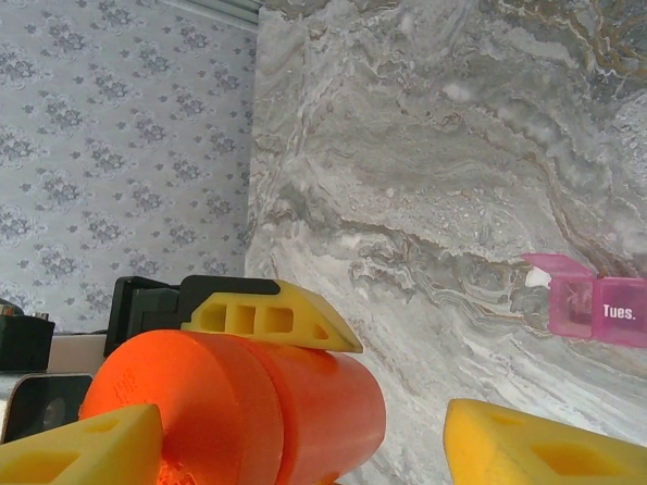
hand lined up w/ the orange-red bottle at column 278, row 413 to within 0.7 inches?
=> yes
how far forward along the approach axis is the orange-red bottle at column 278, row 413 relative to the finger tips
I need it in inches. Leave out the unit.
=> 0.2
